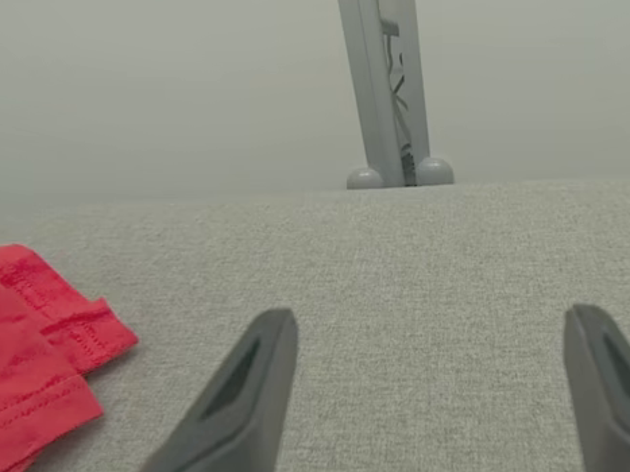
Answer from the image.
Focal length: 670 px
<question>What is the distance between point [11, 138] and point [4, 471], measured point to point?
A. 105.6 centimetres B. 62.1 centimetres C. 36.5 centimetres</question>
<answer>B.</answer>
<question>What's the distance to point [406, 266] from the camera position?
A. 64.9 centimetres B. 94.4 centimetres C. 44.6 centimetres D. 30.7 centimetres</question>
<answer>D.</answer>
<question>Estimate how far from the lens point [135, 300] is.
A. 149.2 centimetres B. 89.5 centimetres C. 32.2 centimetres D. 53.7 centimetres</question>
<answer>C.</answer>
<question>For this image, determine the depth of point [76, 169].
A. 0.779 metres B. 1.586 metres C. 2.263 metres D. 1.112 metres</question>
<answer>A.</answer>
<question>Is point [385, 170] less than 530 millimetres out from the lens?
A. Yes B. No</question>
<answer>B.</answer>
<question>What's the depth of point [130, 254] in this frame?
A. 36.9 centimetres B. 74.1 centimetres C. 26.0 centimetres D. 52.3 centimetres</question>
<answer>A.</answer>
